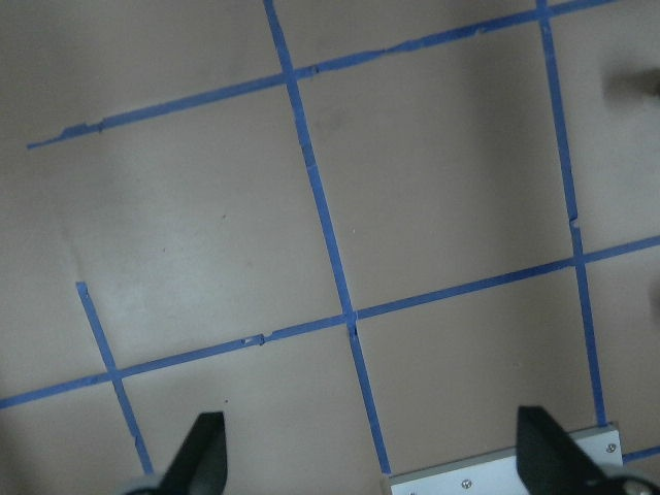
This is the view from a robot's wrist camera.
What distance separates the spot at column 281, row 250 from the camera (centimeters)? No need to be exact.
47cm.
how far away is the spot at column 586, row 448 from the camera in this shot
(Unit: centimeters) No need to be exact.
51cm.
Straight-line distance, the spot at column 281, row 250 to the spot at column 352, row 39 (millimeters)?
205mm.
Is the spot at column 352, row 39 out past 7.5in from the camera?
Yes.
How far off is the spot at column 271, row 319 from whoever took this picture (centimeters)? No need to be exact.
48cm.
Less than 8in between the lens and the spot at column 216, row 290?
No.
